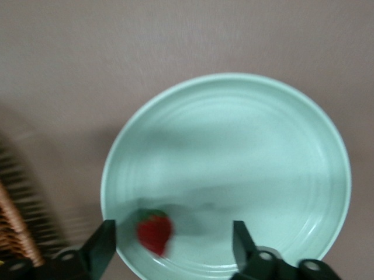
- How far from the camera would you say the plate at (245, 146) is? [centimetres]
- about 19 centimetres
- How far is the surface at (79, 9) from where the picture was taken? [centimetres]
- about 17 centimetres
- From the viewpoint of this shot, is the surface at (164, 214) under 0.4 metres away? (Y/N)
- Y
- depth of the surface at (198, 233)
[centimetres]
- about 21 centimetres
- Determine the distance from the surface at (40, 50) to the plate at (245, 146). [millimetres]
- about 179 millimetres
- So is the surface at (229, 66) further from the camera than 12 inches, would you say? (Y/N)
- N
